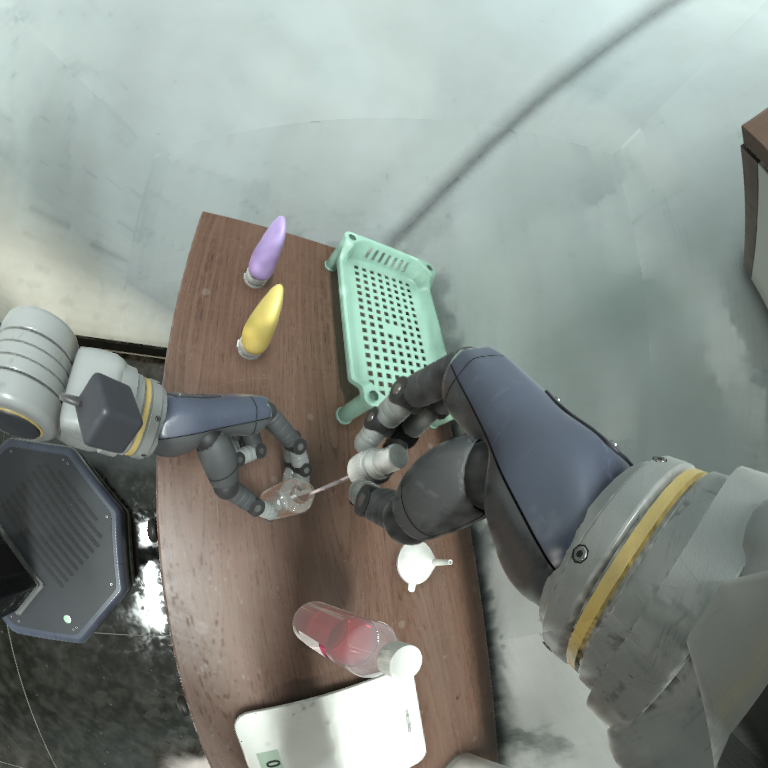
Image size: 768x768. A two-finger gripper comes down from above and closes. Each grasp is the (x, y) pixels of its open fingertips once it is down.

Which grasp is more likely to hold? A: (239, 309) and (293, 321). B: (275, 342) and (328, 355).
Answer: A

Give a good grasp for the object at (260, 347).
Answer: [[246, 314], [283, 315]]

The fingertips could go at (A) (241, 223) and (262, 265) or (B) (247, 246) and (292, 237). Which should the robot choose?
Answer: B

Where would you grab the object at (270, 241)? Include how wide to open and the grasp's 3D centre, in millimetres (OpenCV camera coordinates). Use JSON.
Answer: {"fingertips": [[255, 242], [286, 241]], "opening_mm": 42, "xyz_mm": [-134, -169, 364]}

